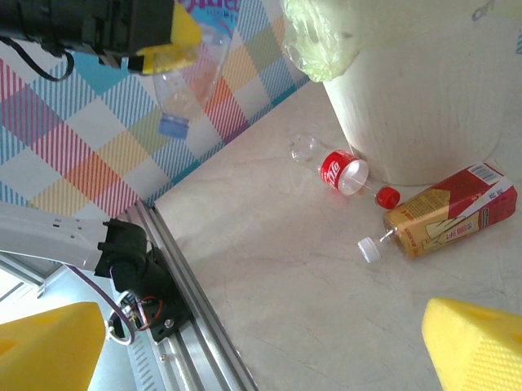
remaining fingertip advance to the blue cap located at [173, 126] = 26 cm.
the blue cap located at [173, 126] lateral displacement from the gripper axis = Left by 9 cm.
